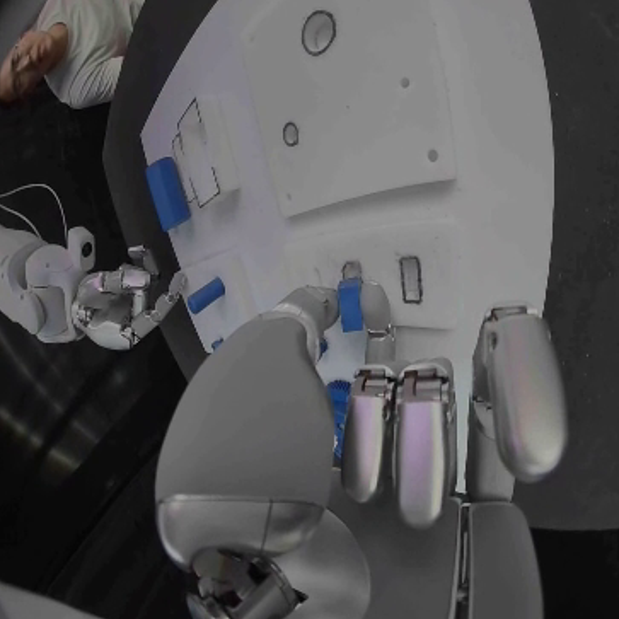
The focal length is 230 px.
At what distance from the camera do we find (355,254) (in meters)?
0.135

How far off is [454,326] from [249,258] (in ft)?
0.556

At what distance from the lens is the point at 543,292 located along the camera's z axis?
81 mm

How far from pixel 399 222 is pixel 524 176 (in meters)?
0.067

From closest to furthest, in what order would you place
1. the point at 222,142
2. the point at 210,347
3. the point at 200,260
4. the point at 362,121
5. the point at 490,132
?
the point at 490,132 → the point at 362,121 → the point at 222,142 → the point at 200,260 → the point at 210,347

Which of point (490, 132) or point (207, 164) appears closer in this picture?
point (490, 132)

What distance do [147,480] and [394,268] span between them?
1271 mm

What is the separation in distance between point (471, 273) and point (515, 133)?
6.3cm

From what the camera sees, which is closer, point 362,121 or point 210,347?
point 362,121

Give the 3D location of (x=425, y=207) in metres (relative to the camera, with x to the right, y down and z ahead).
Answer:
(0.059, -0.045, 0.108)

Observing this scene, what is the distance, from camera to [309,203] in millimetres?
140

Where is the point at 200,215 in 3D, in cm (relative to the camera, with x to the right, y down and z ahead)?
(-11.7, -8.1, 22.9)

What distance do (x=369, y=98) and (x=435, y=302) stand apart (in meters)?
0.094

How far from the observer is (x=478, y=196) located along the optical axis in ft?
0.292

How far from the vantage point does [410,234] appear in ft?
0.364

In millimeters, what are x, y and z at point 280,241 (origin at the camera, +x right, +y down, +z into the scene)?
(-23, -42, 177)

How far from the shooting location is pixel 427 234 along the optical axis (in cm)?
10.6

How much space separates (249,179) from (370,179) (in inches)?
4.00

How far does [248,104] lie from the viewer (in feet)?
0.475

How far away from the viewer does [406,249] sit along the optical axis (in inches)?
4.54

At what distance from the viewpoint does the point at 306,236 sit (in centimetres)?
16.0

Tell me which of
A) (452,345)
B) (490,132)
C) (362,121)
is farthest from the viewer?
(452,345)

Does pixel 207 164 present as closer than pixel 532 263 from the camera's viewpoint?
No
